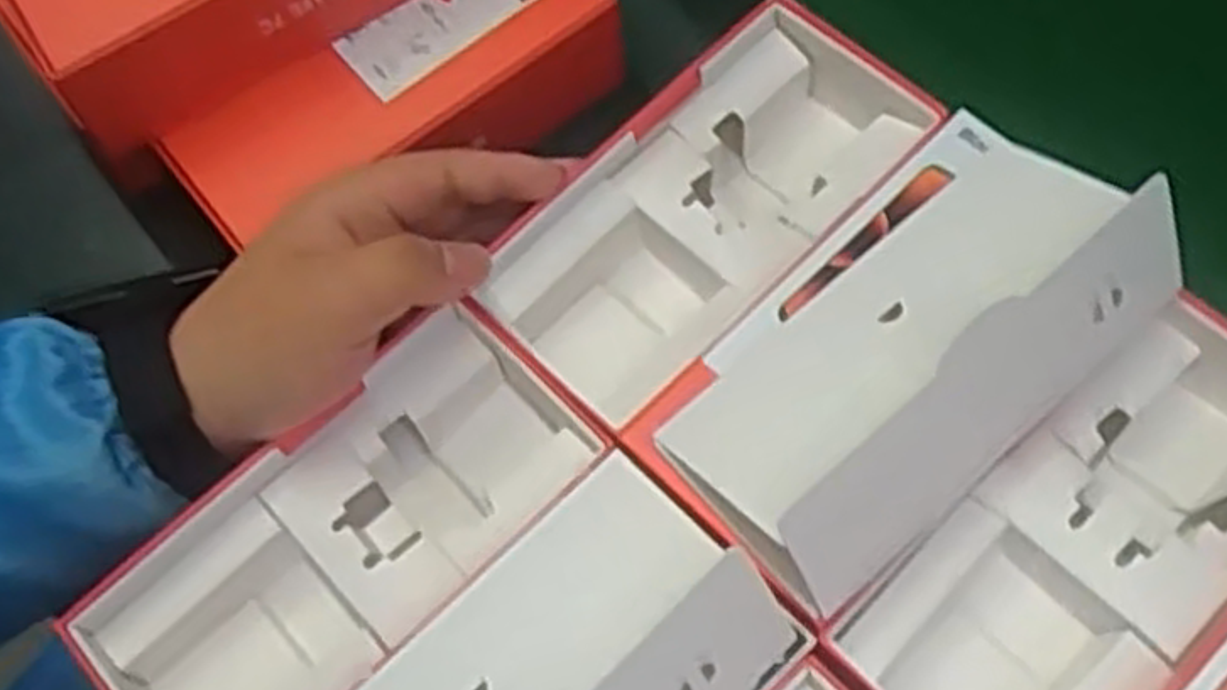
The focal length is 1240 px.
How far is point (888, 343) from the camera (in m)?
0.386
